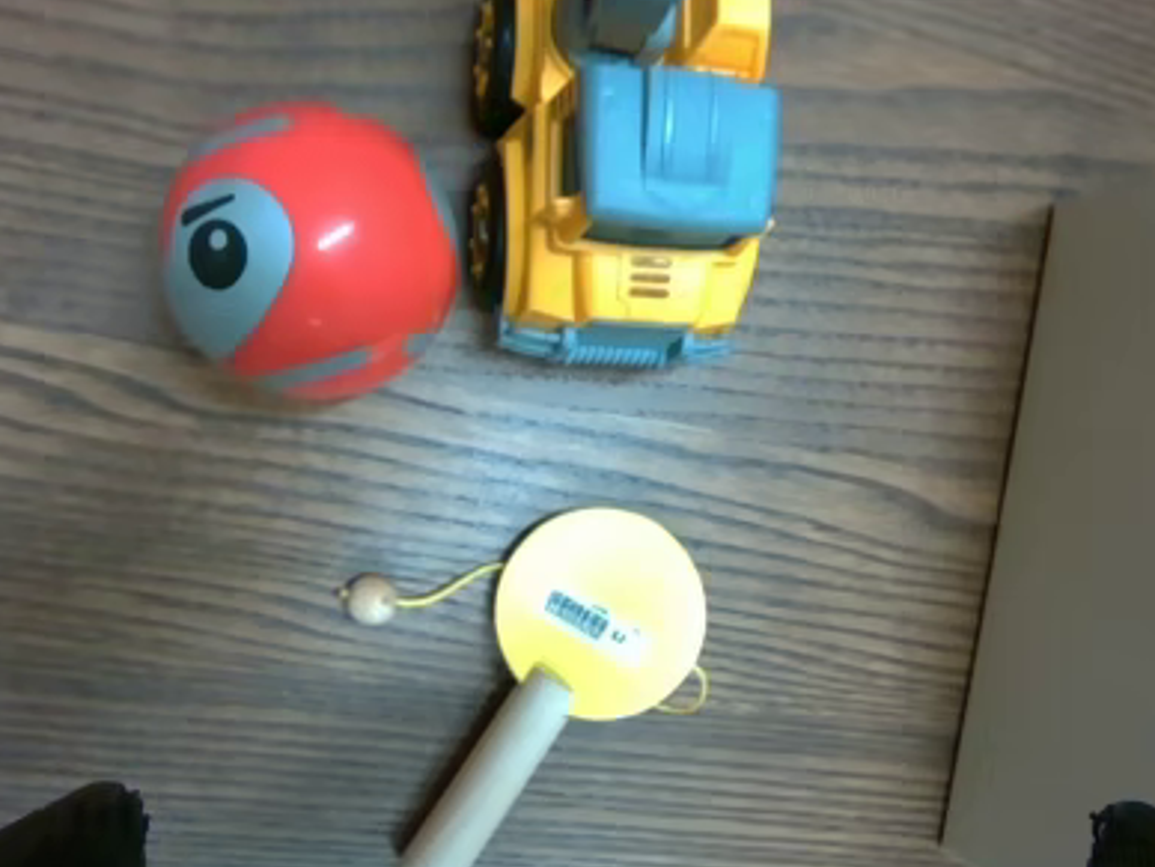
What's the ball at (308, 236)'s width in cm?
5.4 centimeters.
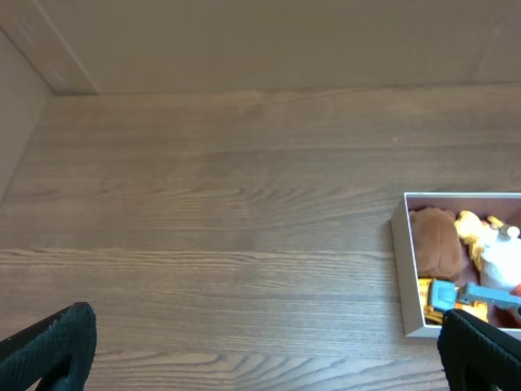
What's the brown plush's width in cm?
6.1 centimeters.
